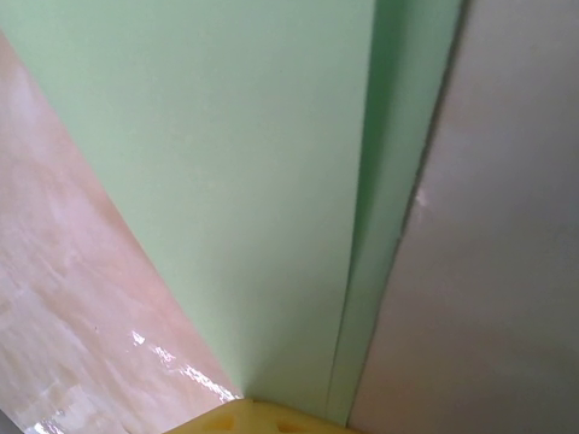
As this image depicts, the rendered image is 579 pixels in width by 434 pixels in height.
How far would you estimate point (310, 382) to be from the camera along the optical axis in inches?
2.97

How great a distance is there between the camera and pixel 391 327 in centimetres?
6.1

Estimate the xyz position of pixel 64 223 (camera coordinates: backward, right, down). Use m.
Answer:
(-0.106, -0.051, 0.001)

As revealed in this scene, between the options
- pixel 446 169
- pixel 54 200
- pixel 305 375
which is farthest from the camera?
pixel 54 200

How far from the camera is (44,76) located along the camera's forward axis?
0.285 feet

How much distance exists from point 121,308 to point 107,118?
0.046 m

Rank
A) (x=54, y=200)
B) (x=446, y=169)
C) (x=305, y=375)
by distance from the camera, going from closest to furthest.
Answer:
1. (x=446, y=169)
2. (x=305, y=375)
3. (x=54, y=200)

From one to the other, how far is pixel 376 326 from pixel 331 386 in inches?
0.66

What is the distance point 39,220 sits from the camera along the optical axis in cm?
11.3

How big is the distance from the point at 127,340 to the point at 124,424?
4.1 cm

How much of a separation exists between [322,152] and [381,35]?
0.047ft

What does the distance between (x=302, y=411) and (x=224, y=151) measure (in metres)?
0.047

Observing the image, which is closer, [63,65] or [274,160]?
[274,160]

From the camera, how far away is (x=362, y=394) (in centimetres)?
6.9

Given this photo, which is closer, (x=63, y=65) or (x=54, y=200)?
(x=63, y=65)

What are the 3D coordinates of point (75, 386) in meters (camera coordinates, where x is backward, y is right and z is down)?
(-0.148, -0.070, 0.055)

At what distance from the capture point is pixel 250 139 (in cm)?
6.1

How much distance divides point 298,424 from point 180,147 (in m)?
0.049

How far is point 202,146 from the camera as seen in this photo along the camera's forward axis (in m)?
0.067

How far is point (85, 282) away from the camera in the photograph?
4.39 inches

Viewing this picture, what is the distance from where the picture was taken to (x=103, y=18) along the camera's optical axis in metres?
0.070

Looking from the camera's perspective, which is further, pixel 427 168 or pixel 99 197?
pixel 99 197

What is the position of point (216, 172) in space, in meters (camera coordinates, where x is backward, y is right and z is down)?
(-0.068, -0.010, -0.006)
